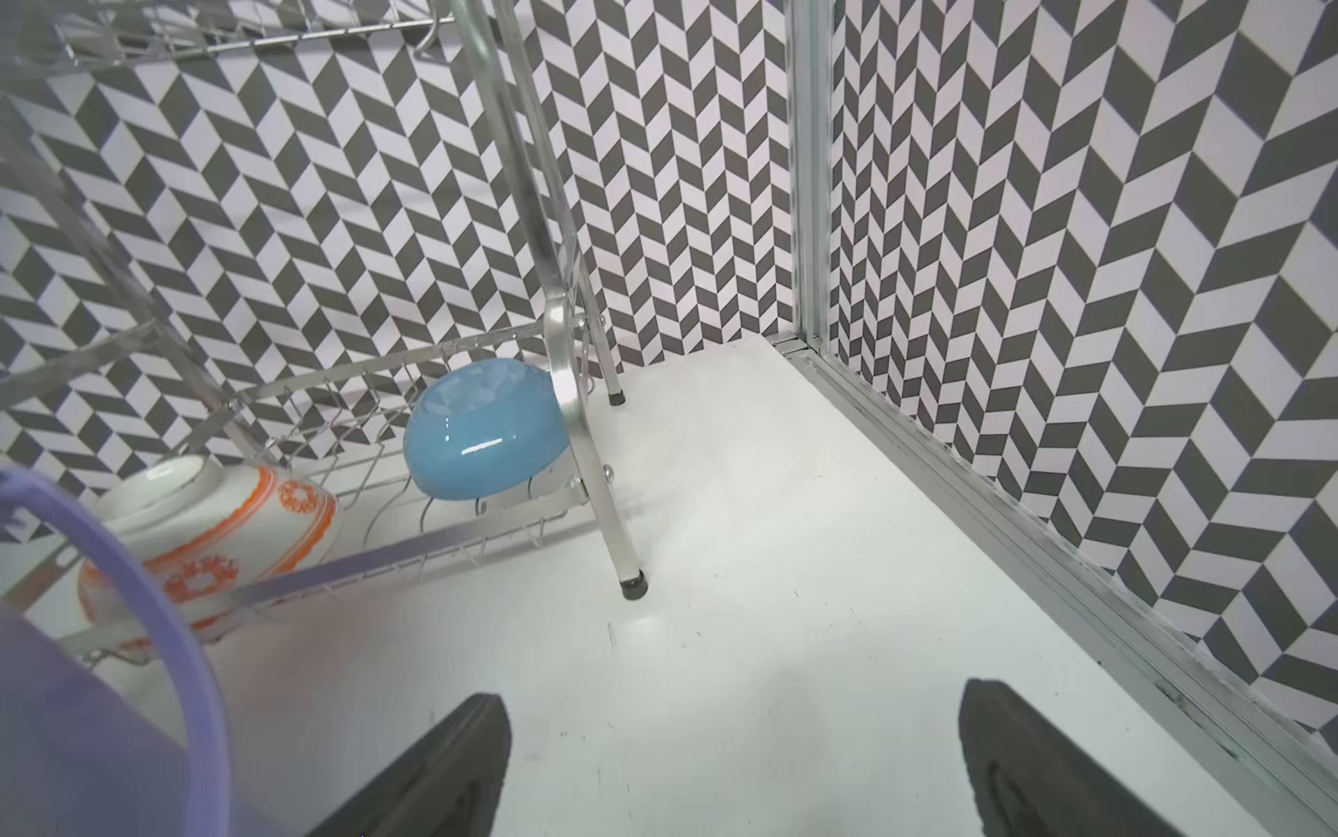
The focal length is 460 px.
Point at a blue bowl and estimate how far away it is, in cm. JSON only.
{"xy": [485, 434], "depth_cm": 28.8}
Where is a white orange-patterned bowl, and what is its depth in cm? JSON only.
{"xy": [220, 527], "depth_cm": 23.6}
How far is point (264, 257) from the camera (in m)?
0.401
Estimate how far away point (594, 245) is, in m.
0.475
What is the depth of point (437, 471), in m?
0.290
